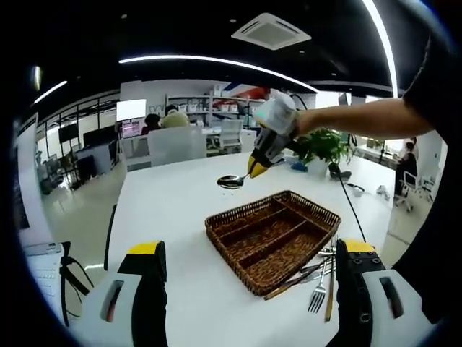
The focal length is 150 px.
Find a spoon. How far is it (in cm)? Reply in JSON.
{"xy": [232, 181], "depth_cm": 33.7}
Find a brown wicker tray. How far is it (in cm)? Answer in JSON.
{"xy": [267, 238], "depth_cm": 40.1}
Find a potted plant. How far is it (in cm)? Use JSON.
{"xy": [323, 147], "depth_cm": 75.5}
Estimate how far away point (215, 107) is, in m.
5.576
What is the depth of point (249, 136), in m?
3.494
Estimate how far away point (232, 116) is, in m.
5.749
